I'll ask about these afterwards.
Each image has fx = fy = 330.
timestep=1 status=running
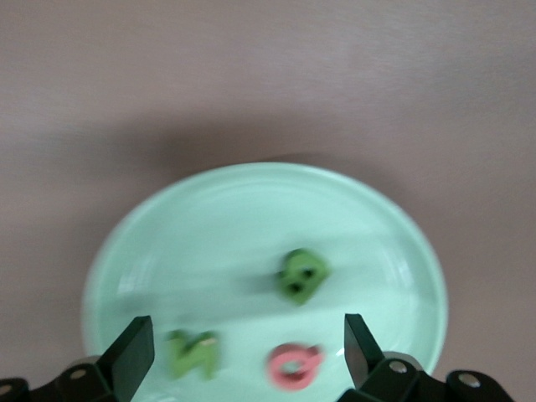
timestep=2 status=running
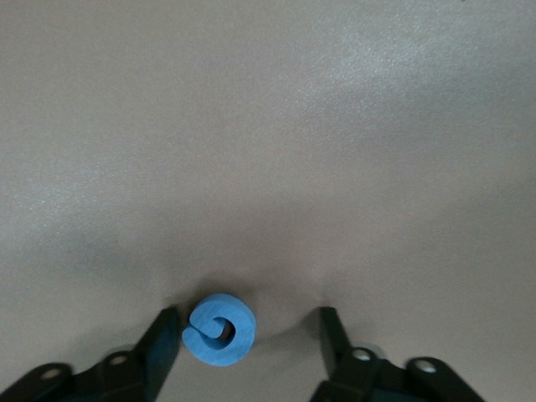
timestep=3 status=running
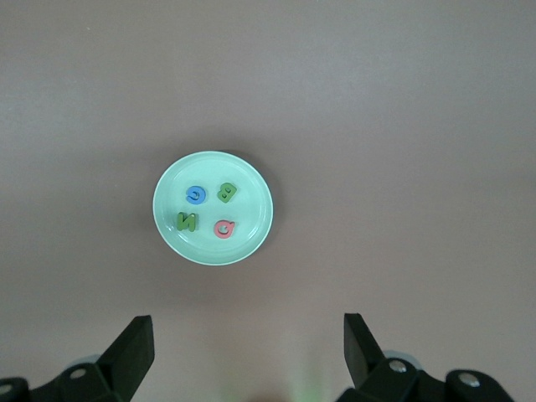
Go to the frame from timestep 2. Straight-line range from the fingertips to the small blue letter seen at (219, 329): 2.1 cm.
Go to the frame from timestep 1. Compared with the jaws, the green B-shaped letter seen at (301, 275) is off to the right.
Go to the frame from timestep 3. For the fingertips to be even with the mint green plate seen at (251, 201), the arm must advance 39.2 cm.
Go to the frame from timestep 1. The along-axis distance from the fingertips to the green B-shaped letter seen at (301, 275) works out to 2.4 cm.
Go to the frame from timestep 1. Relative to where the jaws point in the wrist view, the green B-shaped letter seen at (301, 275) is 1.5 cm up.
